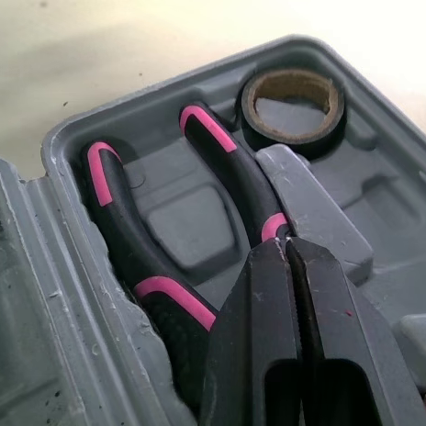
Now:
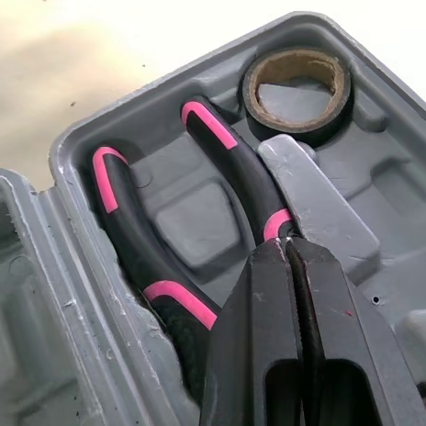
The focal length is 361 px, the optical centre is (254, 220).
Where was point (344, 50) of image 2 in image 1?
[338, 74]
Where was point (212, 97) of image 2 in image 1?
[211, 105]
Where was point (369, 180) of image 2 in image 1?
[360, 193]
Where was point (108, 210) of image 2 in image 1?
[102, 204]
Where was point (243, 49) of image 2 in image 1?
[243, 63]
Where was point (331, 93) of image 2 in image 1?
[325, 112]
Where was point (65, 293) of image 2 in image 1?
[51, 283]
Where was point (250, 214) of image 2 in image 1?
[246, 217]
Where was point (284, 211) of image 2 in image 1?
[281, 215]
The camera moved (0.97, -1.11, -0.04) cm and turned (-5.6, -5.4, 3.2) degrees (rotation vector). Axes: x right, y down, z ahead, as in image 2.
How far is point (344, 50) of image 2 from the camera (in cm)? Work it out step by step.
In image 1: (338, 74)
Lens distortion: small
Corrected for the turn = (338, 74) rotated by (5.6, 5.4, -3.2) degrees = (370, 21)
Parallax in y = 21 - 50 = -29 px
Pixels from centre = 21 - 220 = -199 px
Depth = (focal length * move down - pixels from centre * move ahead) / parallax = (361 * (-1.11) - (-199) * (-0.04)) / (-29) = (-400.71 - 7.96) / (-29) = -408.67 / (-29) = 14.1 cm
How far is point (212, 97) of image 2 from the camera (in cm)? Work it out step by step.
In image 1: (211, 105)
Lens distortion: small
Corrected for the turn = (211, 105) rotated by (5.6, 5.4, -3.2) degrees = (237, 68)
Parallax in y = 68 - 97 = -29 px
Pixels from centre = 68 - 220 = -152 px
Depth = (focal length * move down - pixels from centre * move ahead) / parallax = (361 * (-1.11) - (-152) * (-0.04)) / (-29) = (-400.71 - 6.08) / (-29) = -406.79 / (-29) = 14.0 cm
